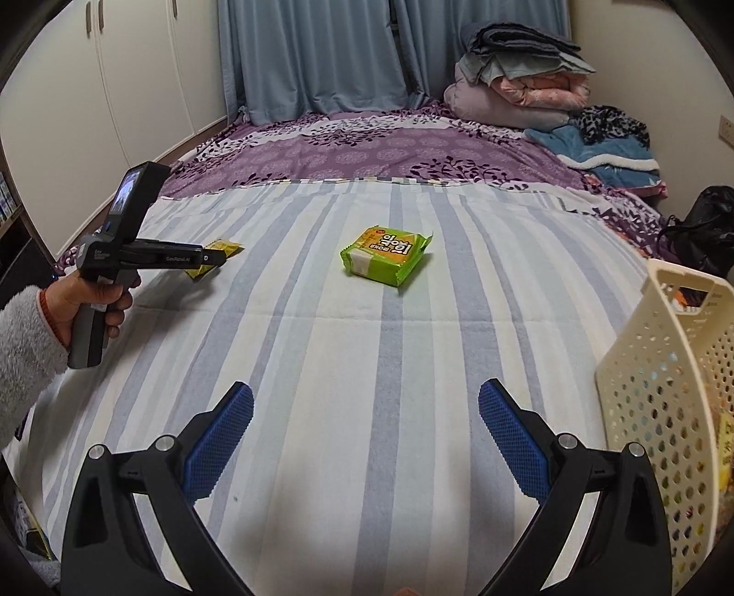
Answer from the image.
In terms of distance to the camera, between point <267, 127> and point <238, 245> the larger belongs to point <267, 127>.
In terms of distance to the camera, between point <244, 330> and point <545, 137> the larger belongs to point <545, 137>.
In terms of distance to the camera, between point <261, 515> and point <496, 432> the larger belongs to point <261, 515>.
